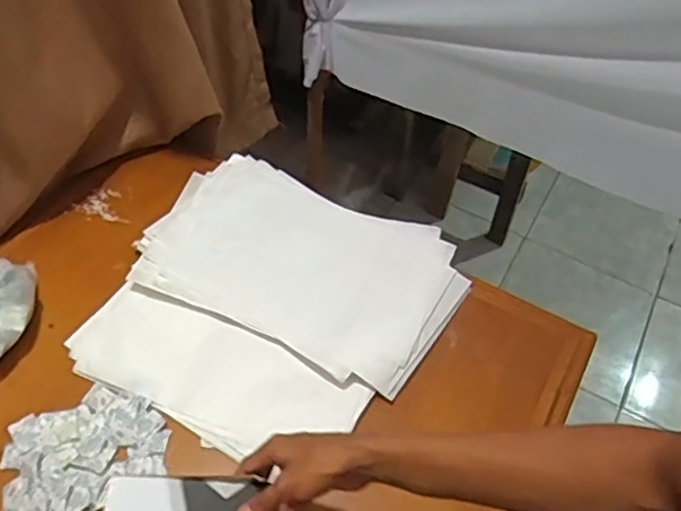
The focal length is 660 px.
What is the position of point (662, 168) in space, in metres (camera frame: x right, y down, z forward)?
(0.515, -0.139, 1.035)

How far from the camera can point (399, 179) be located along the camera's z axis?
2075 mm

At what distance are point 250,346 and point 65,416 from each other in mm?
228

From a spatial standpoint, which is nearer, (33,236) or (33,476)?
(33,476)

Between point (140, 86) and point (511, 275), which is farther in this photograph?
point (511, 275)

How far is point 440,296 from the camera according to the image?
0.882 meters

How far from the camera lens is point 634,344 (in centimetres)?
181.0

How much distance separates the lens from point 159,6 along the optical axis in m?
0.845

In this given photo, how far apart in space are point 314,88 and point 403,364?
711mm

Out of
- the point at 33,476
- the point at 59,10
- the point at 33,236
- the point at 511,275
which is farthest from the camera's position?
the point at 511,275

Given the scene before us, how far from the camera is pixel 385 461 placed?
554mm

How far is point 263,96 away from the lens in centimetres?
121.0

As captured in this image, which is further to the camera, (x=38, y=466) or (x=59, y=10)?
(x=59, y=10)

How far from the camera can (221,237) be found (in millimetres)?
950

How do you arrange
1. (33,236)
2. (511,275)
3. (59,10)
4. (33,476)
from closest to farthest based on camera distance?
(33,476)
(59,10)
(33,236)
(511,275)

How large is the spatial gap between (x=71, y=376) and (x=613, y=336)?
1.494 metres

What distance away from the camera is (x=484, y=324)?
89.1 centimetres

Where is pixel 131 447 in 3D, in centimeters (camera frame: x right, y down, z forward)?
(-23.9, 22.0, 76.5)

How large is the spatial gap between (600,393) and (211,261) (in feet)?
3.976

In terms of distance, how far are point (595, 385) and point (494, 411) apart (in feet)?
3.371

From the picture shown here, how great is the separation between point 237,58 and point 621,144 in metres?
0.656

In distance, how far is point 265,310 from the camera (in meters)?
0.878

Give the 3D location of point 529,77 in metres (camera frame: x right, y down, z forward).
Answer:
(0.307, -0.289, 1.051)
